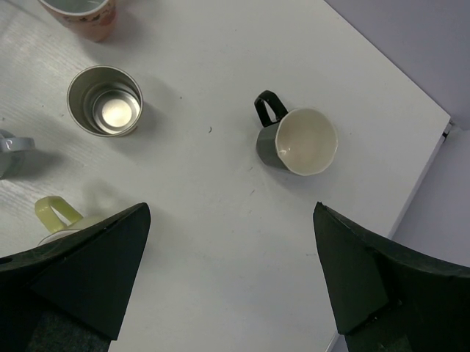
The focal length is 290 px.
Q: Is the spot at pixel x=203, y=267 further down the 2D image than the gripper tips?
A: Yes.
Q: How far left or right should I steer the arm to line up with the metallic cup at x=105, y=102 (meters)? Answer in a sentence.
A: Relative to the jaws, the side-to-side position of the metallic cup at x=105, y=102 is 0.18m to the left.
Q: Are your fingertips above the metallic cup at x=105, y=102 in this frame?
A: No.
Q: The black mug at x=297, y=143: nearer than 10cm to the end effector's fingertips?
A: no
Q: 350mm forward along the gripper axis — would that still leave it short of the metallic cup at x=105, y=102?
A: no
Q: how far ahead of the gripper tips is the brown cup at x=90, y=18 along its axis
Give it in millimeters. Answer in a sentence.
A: Ignoring sideways offset, the brown cup at x=90, y=18 is ahead of the fingertips along the tool axis by 232mm.
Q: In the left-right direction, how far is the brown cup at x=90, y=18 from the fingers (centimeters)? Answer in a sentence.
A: With respect to the gripper tips, the lateral displacement of the brown cup at x=90, y=18 is 15cm to the left.
